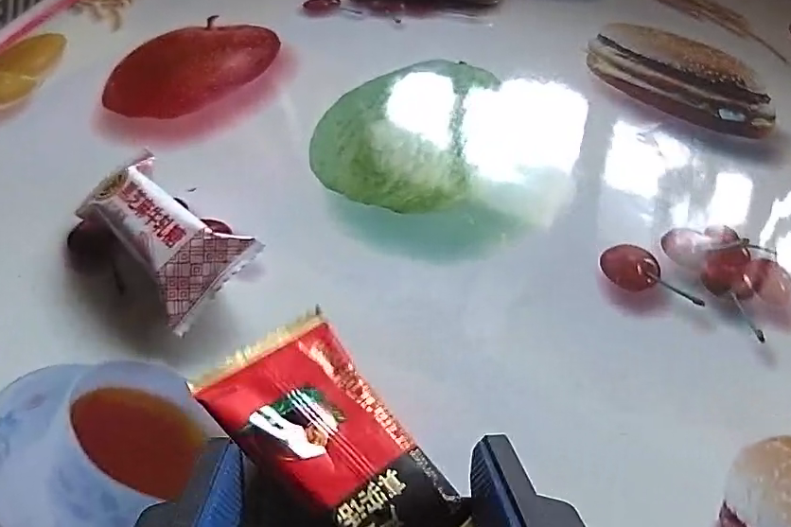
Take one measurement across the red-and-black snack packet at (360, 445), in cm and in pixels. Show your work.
Real span: about 2.6 cm
Endpoints: (296, 494), (396, 420)
Apparent span = sqrt((396 - 296)^2 + (494 - 420)^2) = 124 px
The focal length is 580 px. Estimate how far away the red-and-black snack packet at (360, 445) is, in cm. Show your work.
Depth = focal length * real span / apparent span = 580 * 2.6 / 124 = 12.2 cm
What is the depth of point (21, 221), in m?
0.193
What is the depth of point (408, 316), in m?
0.155
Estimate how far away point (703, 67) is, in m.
0.223
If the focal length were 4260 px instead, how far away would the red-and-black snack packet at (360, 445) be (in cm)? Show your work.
Depth = focal length * real span / apparent span = 4260 * 2.6 / 124 = 89.3 cm
